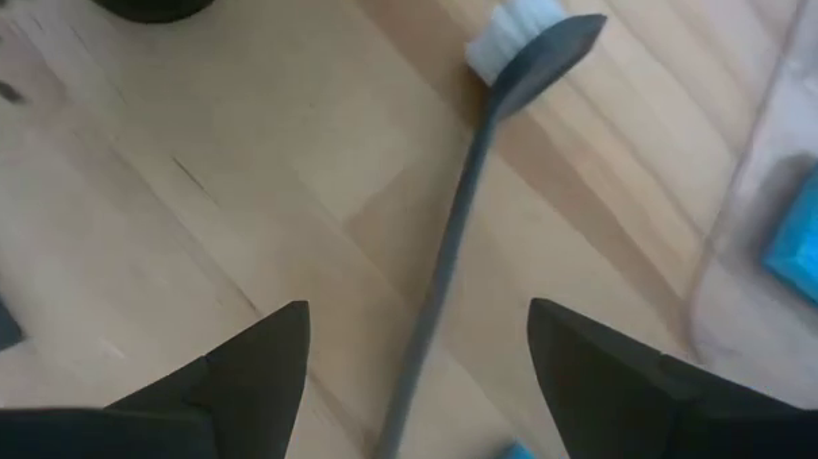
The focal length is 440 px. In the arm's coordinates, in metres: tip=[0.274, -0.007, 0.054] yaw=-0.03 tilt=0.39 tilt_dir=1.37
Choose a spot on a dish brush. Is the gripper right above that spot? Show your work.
Dish brush: pixel (449, 253)
Where the gripper would land: (395, 293)
Gap right in the picture ≈ 0.022 m
Gap up in the picture ≈ 0.017 m
Picture right, in the arm's axes = (cos(yaw), sin(yaw)) = (cos(-0.03), sin(-0.03)) = (1.000, -0.030)
Picture up, in the arm's axes = (-sin(yaw), cos(yaw)) = (0.030, 1.000)
Move = gap right × picture right + gap up × picture up = 0.022 × (1.000, -0.030) + 0.017 × (0.030, 1.000) = (0.023, 0.016) m
New position = tip + move = (0.274, -0.007) + (0.023, 0.016) = (0.297, 0.009) m
Distance to move = √(0.023² + 0.016²) = 0.028 m
Lined up (within 0.02 m)? 0.028 ≥ 0.02, so no
